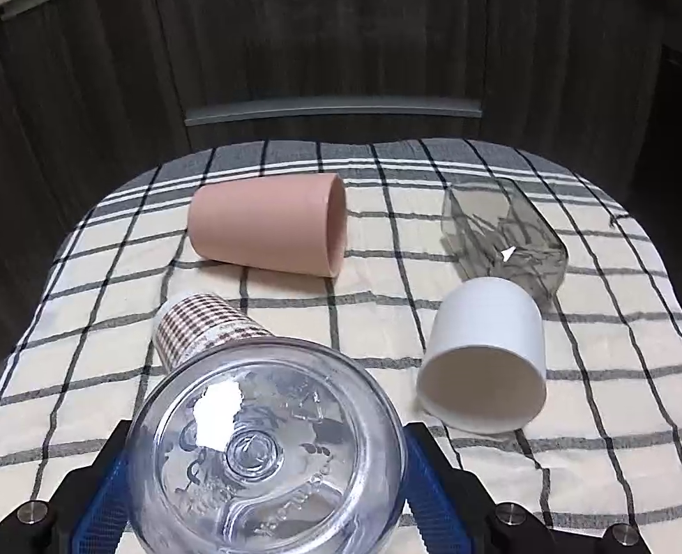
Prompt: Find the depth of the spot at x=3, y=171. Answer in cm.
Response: approximately 67.2 cm

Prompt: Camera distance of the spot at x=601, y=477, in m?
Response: approximately 0.194 m

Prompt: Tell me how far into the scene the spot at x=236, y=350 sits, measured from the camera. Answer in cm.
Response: approximately 10.5 cm

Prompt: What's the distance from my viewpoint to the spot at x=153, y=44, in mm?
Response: approximately 667 mm

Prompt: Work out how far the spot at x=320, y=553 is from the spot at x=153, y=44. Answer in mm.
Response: approximately 845 mm

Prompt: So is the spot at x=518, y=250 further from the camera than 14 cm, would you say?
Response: yes

